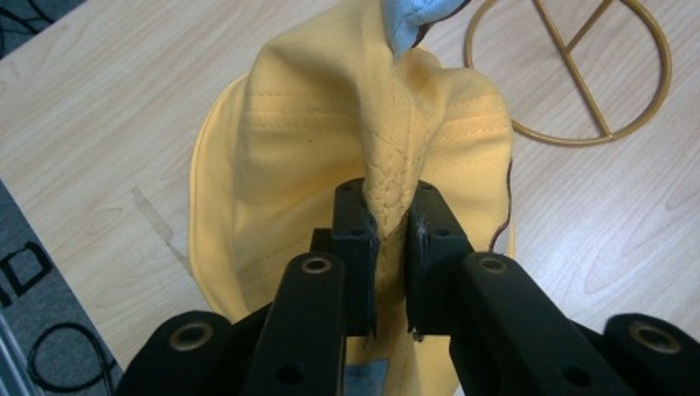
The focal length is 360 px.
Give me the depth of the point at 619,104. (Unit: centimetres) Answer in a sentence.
The scene depth at the point at 619,104 is 28.2cm.
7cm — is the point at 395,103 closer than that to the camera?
no
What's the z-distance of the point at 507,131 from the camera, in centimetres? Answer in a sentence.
The point at 507,131 sits 12.9cm from the camera.
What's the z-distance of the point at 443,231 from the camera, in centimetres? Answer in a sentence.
In this image, the depth of the point at 443,231 is roughly 8.3cm.
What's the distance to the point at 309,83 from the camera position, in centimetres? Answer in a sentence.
The camera's distance to the point at 309,83 comes out to 11.4cm.
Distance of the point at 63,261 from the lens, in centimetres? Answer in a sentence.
The distance from the camera to the point at 63,261 is 27.9cm.
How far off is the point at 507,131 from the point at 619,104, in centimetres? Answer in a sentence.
In the real scene, the point at 619,104 and the point at 507,131 are separated by 22.5cm, point to point.
